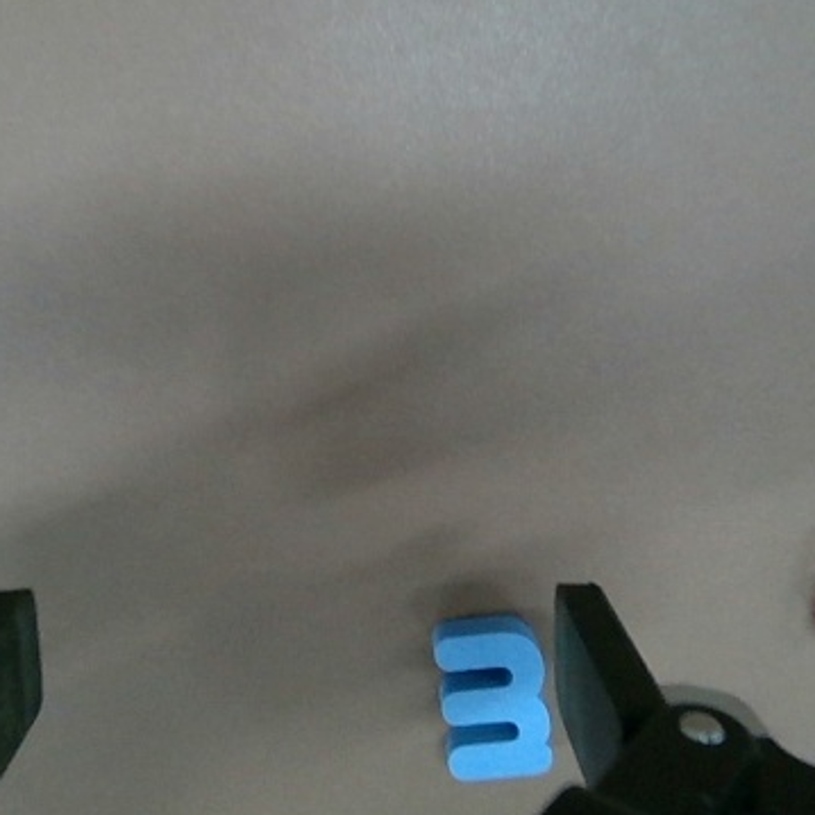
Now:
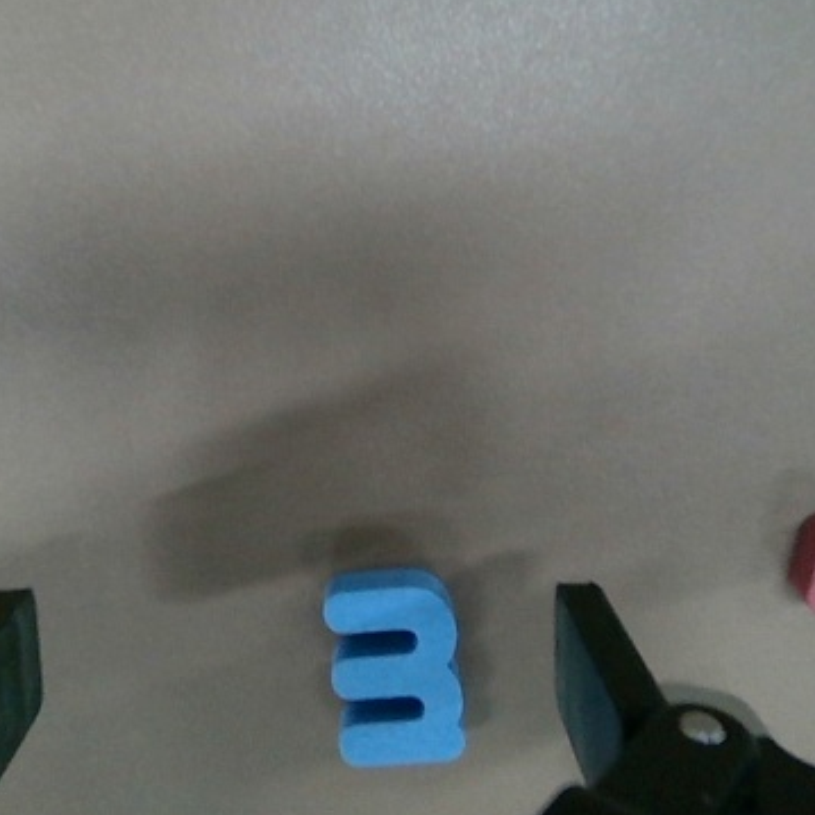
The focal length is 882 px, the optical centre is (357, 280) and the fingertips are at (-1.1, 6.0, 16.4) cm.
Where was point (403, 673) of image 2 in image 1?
[500, 702]
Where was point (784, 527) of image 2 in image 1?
[809, 574]
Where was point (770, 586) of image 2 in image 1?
[800, 623]
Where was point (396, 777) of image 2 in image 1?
[496, 788]
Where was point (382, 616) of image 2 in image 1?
[484, 656]
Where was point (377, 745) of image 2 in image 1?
[480, 762]
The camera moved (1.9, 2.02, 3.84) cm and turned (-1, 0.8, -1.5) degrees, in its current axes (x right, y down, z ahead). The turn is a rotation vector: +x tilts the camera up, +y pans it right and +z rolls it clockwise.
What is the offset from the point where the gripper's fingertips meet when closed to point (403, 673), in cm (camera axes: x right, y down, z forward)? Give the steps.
Match in image 1: (500, 702)
Lens distortion: small
Corrected for the turn = (500, 702) rotated by (1, -0.8, 1.5) degrees = (476, 686)
Shift in x = 476 − 403 = 73 px
Pixels from centre = 476 − 357 = 119 px
Depth = (focal length × move right − pixels from centre × move ahead) ÷ shift = (882 × 1.9 − 119 × 3.84) ÷ 73 = (1675.8 − 456.96) ÷ 73 = 1218.84 ÷ 73 = 16.7 cm
Right of the camera = (x − centre x) × depth ÷ focal length = (403 − 357) × 16.7 ÷ 882 = 0.9 cm
Down from the camera = (y − centre y) × depth ÷ focal length = (673 − 280) × 16.7 ÷ 882 = 7.4 cm
From the fingertips = (right, down, depth) − fingertips = (0.9, 7.4, 16.7) − (-1.1, 6.0, 16.4) = (2.0, 1.4, 0.3) cm
Between the fingers? maybe
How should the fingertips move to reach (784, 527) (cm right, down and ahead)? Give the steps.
Match in image 1: (809, 574)
Lens distortion: small
Corrected for the turn = (809, 574) rotated by (1, -0.8, 1.5) degrees = (784, 566)
Shift in y = 566 − 527 = 39 px
Pixels from centre = 566 − 280 = 286 px
Depth = (focal length × move down − pixels from centre × move ahead) ÷ shift = (882 × 2.02 − 286 × 3.84) ÷ 39 = (1781.64 − 1098.24) ÷ 39 = 683.4 ÷ 39 = 17.5 cm
Right of the camera = (x − centre x) × depth ÷ focal length = (784 − 357) × 17.5 ÷ 882 = 8.5 cm
Down from the camera = (y − centre y) × depth ÷ focal length = (527 − 280) × 17.5 ÷ 882 = 4.9 cm
From the fingertips = (right, down, depth) − fingertips = (8.5, 4.9, 17.5) − (-1.1, 6.0, 16.4) = (9.6, -1.1, 1.1) cm
Between the fingers? no
